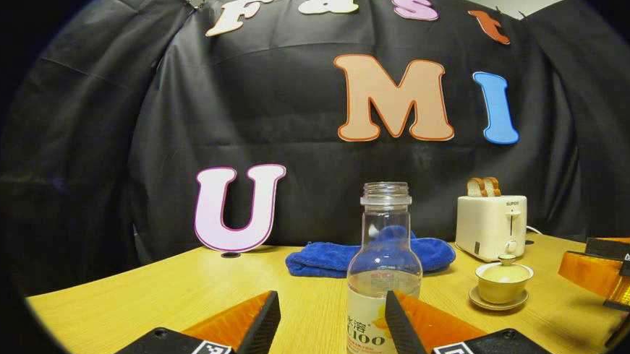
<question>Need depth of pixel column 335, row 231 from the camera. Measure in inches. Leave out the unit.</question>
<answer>24.4</answer>
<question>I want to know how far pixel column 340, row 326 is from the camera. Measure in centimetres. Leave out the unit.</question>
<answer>21.9</answer>
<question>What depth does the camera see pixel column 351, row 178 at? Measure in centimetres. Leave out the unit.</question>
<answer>62.0</answer>
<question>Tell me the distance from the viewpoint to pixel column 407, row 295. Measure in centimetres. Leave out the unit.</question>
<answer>11.9</answer>
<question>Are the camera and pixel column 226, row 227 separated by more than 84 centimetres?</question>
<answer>Nope.</answer>
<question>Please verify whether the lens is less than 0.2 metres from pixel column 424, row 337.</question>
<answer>Yep.</answer>
